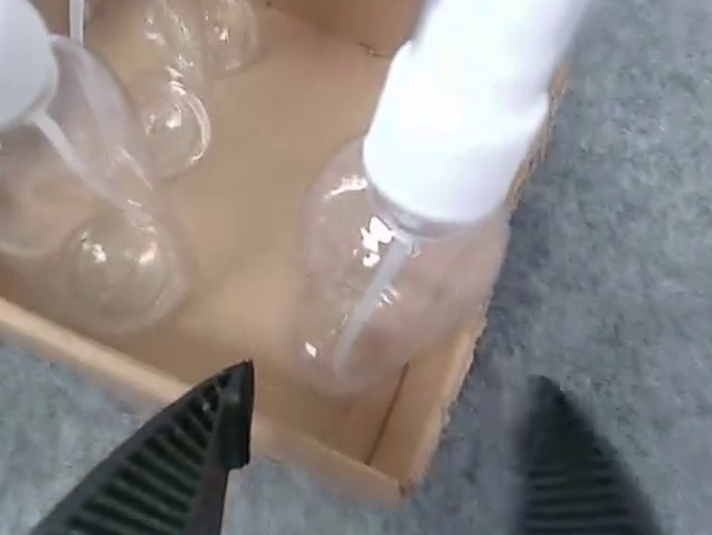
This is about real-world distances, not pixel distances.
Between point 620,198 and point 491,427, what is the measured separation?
3.98 inches

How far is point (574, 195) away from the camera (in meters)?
0.24

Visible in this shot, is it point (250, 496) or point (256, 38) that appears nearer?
point (250, 496)

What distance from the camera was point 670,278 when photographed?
235 mm

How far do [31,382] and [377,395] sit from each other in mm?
107

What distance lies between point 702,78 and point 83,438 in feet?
0.88

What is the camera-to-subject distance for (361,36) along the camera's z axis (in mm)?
253

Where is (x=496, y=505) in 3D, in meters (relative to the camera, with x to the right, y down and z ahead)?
(0.042, 0.072, 0.198)

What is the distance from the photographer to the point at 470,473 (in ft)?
0.66

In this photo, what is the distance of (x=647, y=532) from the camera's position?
8.8 centimetres

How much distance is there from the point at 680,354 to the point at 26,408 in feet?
0.69

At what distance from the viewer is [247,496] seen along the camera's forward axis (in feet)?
0.64

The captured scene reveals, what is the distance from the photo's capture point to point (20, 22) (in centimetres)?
9.1

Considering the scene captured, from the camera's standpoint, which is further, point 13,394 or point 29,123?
point 13,394

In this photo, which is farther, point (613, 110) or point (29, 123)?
point (613, 110)

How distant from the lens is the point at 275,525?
19.2cm

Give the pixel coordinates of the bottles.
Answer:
(390, 260)

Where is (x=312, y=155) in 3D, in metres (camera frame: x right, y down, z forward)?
(-0.016, -0.041, 0.239)
